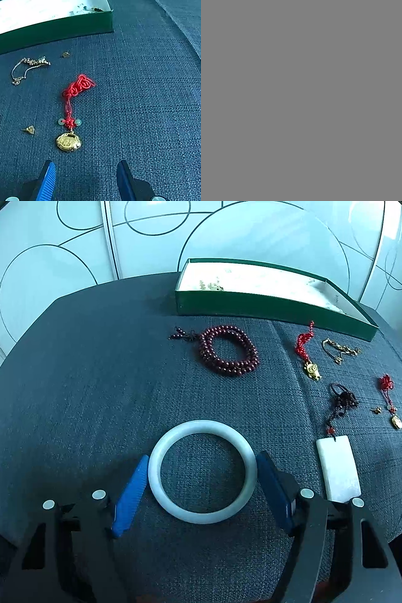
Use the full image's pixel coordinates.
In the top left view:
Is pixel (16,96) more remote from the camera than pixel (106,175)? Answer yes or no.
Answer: yes
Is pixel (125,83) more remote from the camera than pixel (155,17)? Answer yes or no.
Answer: no
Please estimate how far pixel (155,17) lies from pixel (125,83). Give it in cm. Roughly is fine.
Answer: 16 cm
